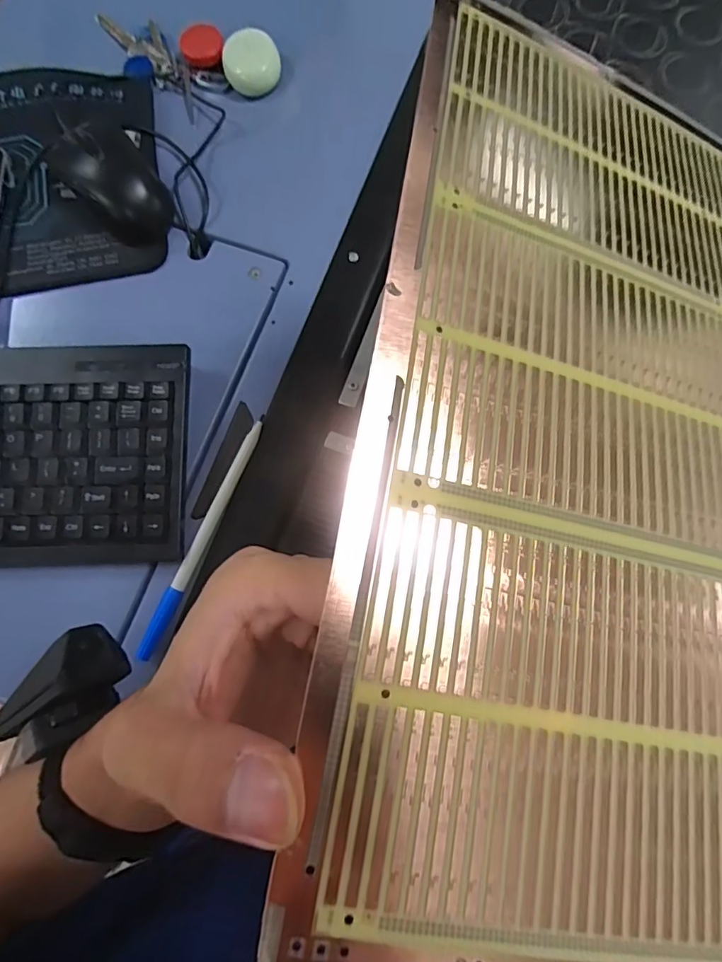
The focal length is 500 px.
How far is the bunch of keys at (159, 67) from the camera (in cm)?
45.6
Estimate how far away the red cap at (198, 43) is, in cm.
46.1
